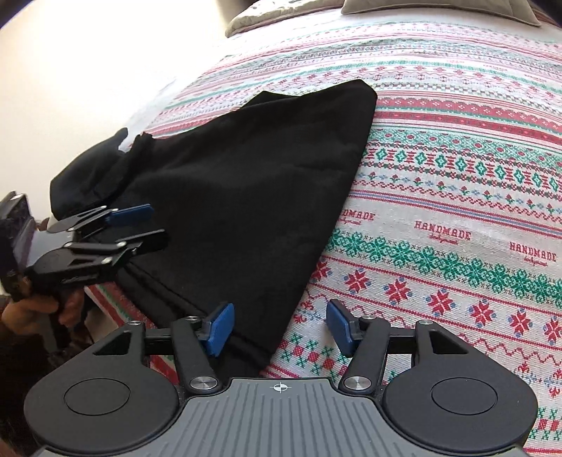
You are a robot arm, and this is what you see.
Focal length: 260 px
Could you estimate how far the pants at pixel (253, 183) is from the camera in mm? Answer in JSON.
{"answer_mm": 232}
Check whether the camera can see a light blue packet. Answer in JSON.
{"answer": false}
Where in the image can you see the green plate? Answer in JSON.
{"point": null}
